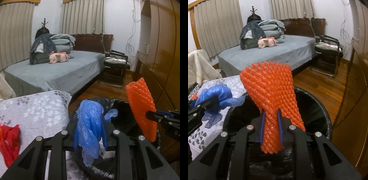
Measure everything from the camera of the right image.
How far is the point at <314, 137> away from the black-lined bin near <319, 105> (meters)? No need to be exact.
The distance is about 0.23 m.
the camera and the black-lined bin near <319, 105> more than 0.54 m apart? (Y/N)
N
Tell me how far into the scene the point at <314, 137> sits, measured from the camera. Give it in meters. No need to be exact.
That's 0.06 m.
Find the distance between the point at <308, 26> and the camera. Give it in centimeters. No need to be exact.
It's roughly 163 cm from the lens.
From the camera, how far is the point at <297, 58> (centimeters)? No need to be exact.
I'd estimate 115 cm.
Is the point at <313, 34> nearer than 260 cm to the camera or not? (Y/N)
Y
